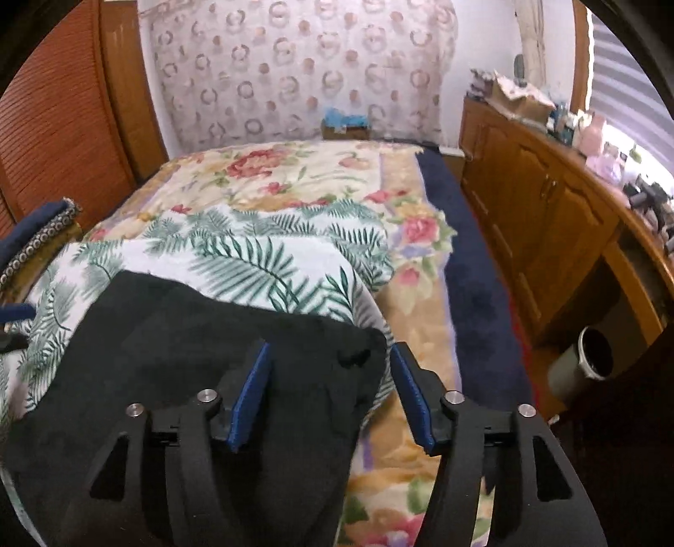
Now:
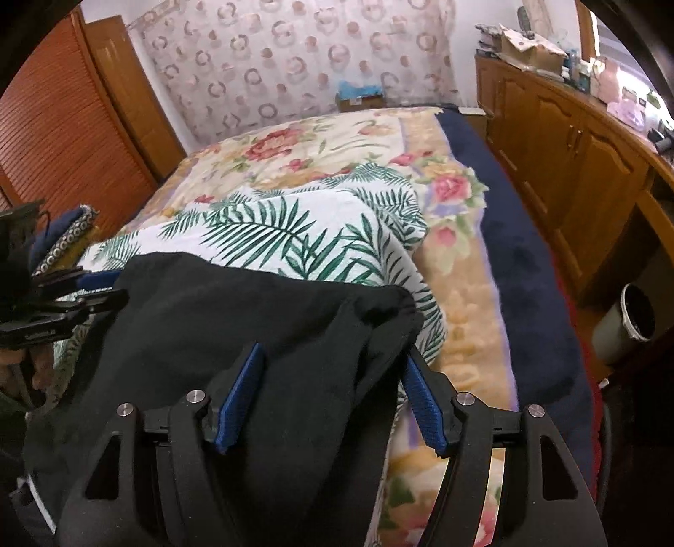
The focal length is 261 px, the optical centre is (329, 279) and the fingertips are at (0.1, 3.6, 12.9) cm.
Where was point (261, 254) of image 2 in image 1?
[248, 293]
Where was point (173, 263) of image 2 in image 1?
[168, 288]
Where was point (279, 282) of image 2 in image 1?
[270, 314]
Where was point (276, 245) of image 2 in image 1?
[262, 286]
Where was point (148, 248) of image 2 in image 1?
[135, 263]
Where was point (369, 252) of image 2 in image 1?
[344, 304]
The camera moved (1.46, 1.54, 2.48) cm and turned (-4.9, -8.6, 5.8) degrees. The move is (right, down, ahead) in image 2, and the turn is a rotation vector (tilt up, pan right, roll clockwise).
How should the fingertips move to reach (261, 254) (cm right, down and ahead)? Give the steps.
Same point in image 1: (248, 293)
Lens distortion: small
With the camera's turn undone = (248, 293) rotated by (4.9, 8.6, -5.8) degrees = (290, 276)
Shift in x = 290 - 261 = 29 px
Pixels from centre = 290 - 329 = -39 px
Depth = (focal length * move right - pixels from centre * move ahead) / shift = (261 * 1.46 - (-39) * 2.48) / 29 = (381.06 - (-96.72)) / 29 = 477.78 / 29 = 16.5 cm
Right of the camera = (x - centre x) * depth / focal length = (261 - 329) * 16.5 / 261 = -4.3 cm
Down from the camera = (y - centre y) * depth / focal length = (254 - 279) * 16.5 / 261 = -1.6 cm
Offset = (right, down, depth) - fingertips = (-4.3, -1.6, 16.5) - (0.1, 3.6, 12.9) = (-4.4, -5.2, 3.6) cm
If I closed now, would that point be between the fingertips? no
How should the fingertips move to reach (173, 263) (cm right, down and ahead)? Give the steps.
Same point in image 1: (168, 288)
Lens distortion: too large to triangulate
Estimated depth: about 17.2 cm
Right of the camera: about -11.9 cm
Down from the camera: about -1.2 cm
Offset = (right, down, depth) - fingertips = (-11.9, -1.2, 17.2) - (0.1, 3.6, 12.9) = (-12.0, -4.8, 4.3) cm
If I closed now, would that point be between the fingertips? no
